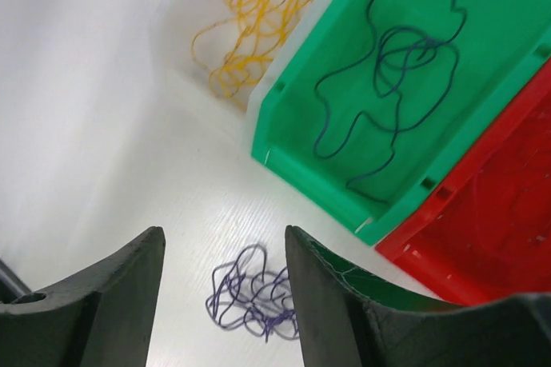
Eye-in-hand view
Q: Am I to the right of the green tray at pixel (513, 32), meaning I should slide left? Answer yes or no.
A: No
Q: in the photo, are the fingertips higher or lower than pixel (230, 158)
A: Lower
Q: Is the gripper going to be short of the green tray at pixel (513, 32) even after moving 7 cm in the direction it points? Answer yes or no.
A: Yes
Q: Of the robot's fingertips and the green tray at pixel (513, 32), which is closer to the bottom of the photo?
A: The robot's fingertips
